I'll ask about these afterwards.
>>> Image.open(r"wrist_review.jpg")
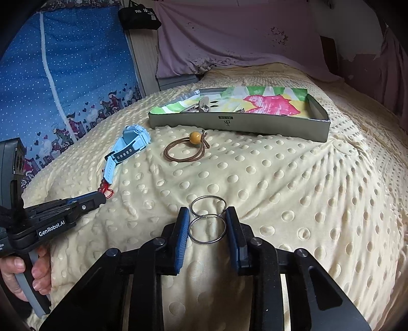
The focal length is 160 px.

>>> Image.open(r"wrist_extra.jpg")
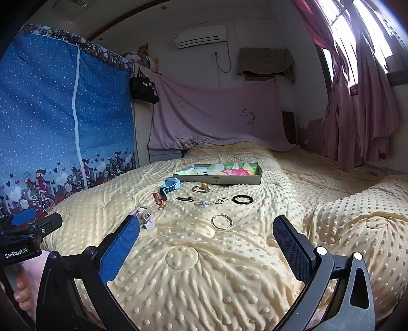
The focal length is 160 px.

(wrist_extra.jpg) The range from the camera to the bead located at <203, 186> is 52.2cm.
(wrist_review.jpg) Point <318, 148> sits 16.5cm from the camera.
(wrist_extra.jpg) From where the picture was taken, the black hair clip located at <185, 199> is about 44.9cm away.
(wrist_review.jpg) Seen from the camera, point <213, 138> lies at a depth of 23.6cm.
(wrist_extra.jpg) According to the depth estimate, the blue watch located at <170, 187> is 49.9cm from the camera.
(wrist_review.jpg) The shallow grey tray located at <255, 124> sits 21.7cm from the camera.
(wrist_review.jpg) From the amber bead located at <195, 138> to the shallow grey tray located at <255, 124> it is 9.0cm.
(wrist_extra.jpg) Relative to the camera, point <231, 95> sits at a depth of 191.5cm.
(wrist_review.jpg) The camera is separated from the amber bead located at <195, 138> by 21.3cm.
